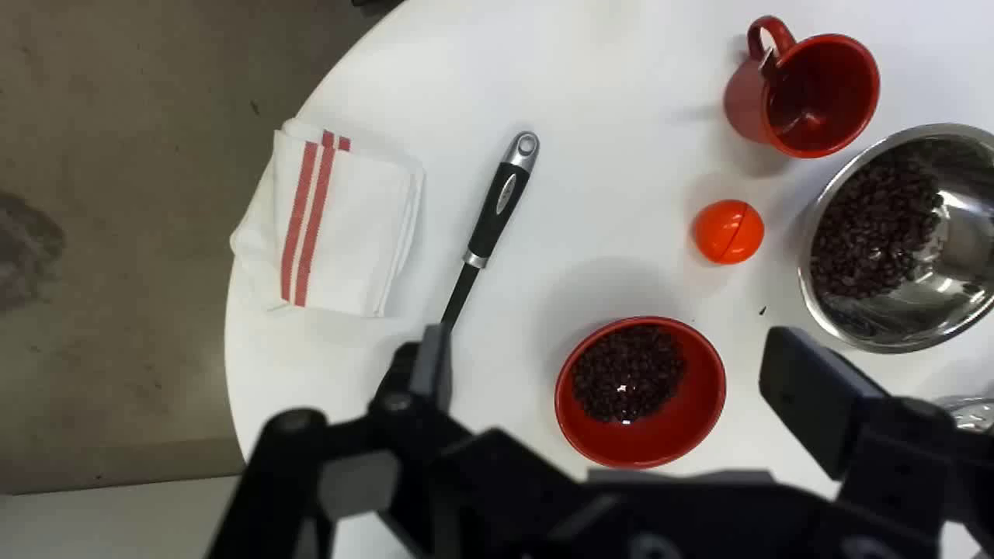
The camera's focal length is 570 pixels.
Operator: Where in the image do you see the red bowl, and how far from the camera (in cm)? If something is missing from the image, reply 'NOT_FOUND'.
Robot: (692, 420), 58.1 cm
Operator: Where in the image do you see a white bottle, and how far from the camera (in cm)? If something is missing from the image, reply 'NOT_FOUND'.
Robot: NOT_FOUND
Operator: Give a pixel on an orange ball, and its distance along the optical axis in cm. If something is missing from the image, reply 'NOT_FOUND'.
Robot: (728, 231), 49.9 cm
